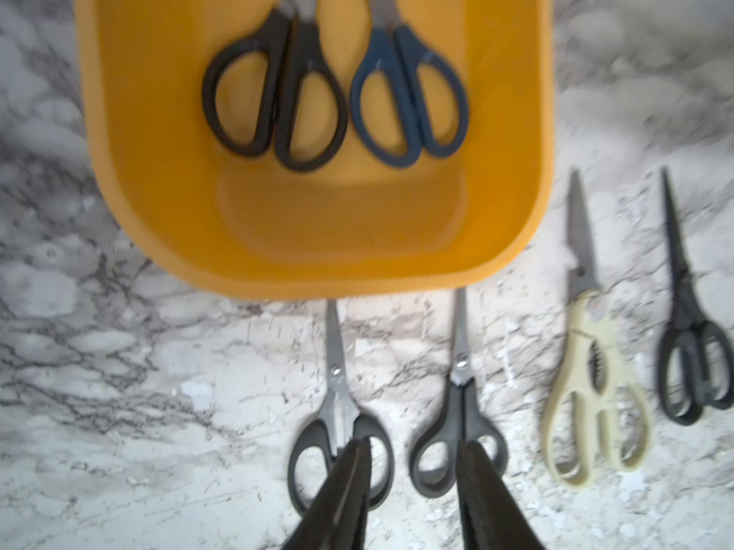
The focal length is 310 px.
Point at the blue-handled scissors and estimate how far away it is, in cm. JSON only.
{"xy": [397, 52], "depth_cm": 17.3}
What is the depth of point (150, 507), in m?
0.16
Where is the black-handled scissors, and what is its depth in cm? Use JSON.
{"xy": [691, 331], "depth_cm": 22.6}
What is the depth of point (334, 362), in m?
0.18
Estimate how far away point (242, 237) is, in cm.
16.1
